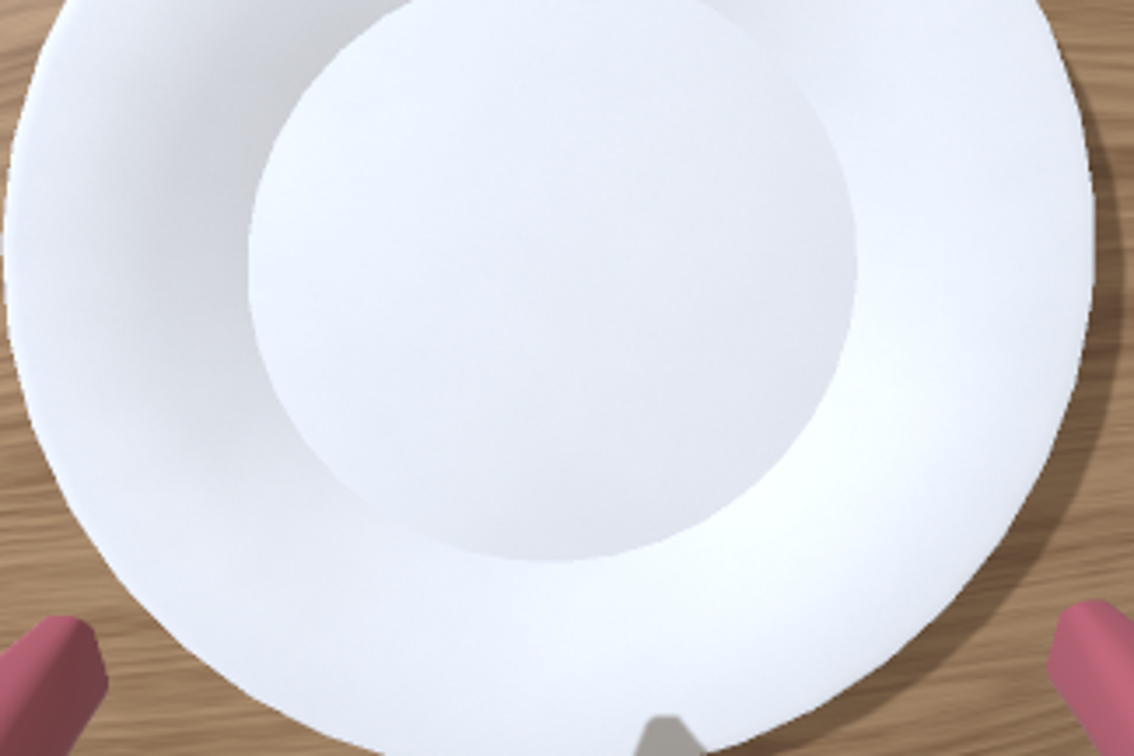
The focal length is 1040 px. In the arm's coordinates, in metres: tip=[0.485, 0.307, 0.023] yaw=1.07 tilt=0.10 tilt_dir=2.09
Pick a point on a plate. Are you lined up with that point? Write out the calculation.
Plate: at (547, 288)
Spot straight below the gripper: (548, 391)
Error right in the image ≈ 0.000 m
Error up in the image ≈ 0.019 m
Image right, in the arm's axes = (cos(yaw), sin(yaw)) = (cos(1.07), sin(1.07)) = (0.480, 0.877)
Image up, in the arm's axes = (-sin(yaw), cos(yaw)) = (-0.877, 0.480)
Move = error right × image right + error up × image up = 0.000 × (0.480, 0.877) + 0.019 × (-0.877, 0.480) = (-0.017, 0.009) m
Target = tip + move = (0.485, 0.307) + (-0.017, 0.009) = (0.468, 0.316) m
Length of the move = √((-0.017)² + 0.009²) = 0.019 m
Lined up (within 0.02 m)? 0.019 < 0.02, so yes
